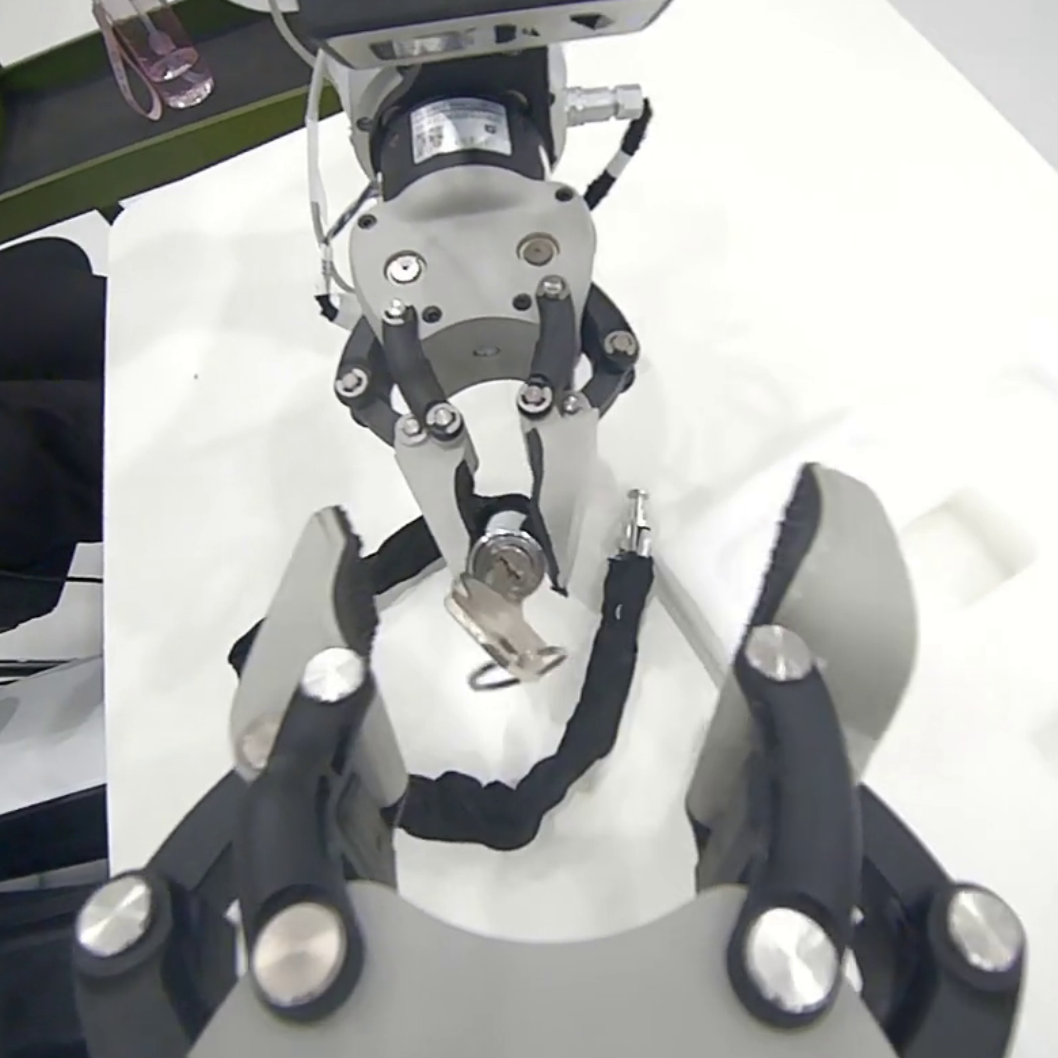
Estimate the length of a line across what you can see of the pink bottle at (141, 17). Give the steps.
True size ≈ 9.4 cm
Edges: (105, 37), (167, 3)
Size in pixels = √((167 − 105)² + (37 − 3)²) = 71 px
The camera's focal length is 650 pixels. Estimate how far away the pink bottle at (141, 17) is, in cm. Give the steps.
Distance from the camera = focal length × true size / size in pixels = 650 × 9.4 / 71 = 86.1 cm
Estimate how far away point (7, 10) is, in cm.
204.4
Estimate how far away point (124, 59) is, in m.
0.84
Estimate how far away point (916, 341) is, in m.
0.33
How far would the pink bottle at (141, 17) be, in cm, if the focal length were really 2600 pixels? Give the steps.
Distance from the camera = focal length × true size / size in pixels = 2600 × 9.4 / 71 = 344.2 cm
